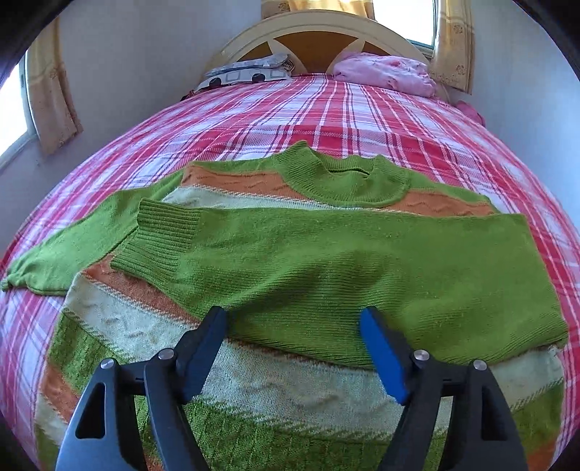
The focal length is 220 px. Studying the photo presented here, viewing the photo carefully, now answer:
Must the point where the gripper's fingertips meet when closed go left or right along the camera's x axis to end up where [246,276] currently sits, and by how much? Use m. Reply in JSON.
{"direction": "left", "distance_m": 0.028}

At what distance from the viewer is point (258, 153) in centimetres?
27.1

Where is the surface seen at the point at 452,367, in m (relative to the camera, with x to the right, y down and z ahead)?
(0.061, 0.045, 0.060)

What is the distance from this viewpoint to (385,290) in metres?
0.120

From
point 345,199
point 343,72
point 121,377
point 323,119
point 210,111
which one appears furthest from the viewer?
point 343,72

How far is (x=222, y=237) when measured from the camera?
0.510ft

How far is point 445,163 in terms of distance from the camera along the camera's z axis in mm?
254

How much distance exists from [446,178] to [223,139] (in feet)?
1.067

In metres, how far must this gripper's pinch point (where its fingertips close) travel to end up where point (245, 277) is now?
0.035

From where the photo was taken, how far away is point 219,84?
39.82 inches

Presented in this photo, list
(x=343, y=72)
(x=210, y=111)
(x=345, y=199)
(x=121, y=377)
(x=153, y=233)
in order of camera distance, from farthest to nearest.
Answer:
(x=343, y=72)
(x=210, y=111)
(x=345, y=199)
(x=153, y=233)
(x=121, y=377)

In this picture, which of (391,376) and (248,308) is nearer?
(391,376)

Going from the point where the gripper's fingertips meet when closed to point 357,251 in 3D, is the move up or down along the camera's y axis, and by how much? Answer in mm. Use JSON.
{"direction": "up", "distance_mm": 35}

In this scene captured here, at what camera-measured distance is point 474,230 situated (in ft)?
0.473

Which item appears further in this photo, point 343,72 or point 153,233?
point 343,72

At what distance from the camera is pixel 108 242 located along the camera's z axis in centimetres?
16.4

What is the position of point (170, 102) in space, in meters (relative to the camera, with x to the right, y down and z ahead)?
(-1.076, -1.297, 1.437)

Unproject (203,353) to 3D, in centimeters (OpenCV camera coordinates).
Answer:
(-3.5, 4.1, 7.7)

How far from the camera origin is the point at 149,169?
0.916 ft

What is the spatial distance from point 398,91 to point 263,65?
0.768 meters

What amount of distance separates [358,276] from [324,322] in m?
0.033

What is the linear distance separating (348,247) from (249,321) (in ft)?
0.246

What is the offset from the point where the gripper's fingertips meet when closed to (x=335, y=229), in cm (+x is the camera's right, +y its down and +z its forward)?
(2.9, -5.0, 2.4)

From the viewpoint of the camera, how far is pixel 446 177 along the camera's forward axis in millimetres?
229

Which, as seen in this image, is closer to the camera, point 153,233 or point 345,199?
point 153,233

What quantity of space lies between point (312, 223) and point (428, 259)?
0.281 ft

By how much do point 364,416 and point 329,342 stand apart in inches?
1.65
